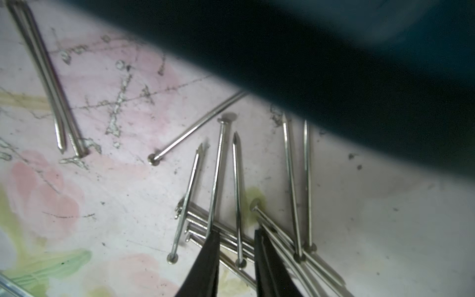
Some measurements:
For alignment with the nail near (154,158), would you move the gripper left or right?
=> left
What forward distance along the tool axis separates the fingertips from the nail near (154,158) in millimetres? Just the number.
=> 18
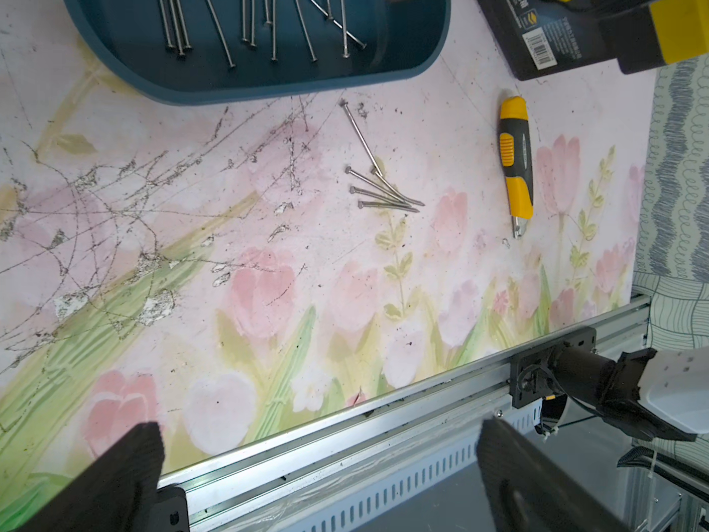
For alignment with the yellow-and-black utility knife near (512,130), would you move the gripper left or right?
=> right
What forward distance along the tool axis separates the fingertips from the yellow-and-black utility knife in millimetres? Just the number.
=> 326
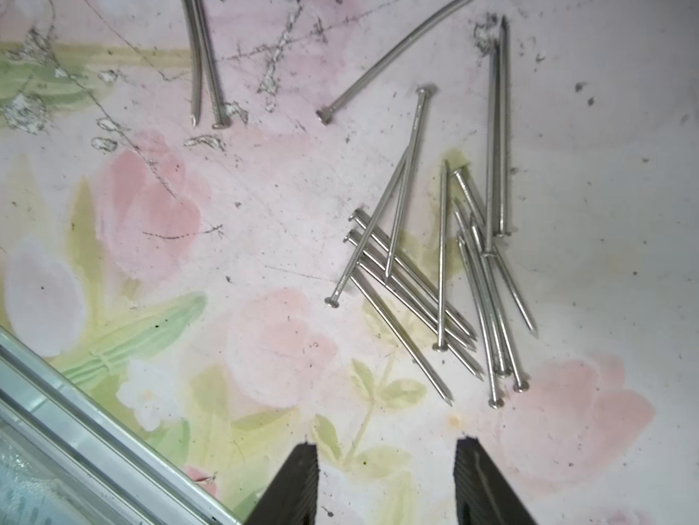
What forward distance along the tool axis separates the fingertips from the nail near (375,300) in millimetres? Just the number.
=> 73
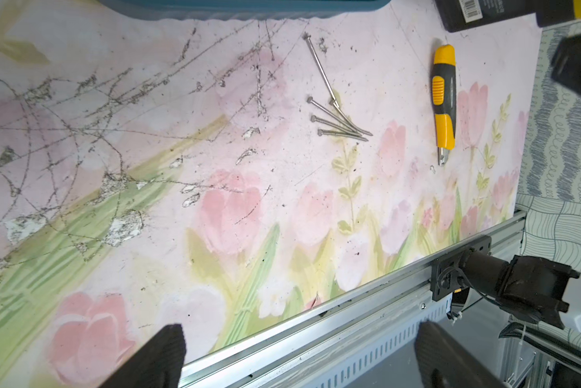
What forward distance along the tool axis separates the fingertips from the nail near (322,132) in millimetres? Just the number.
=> 206
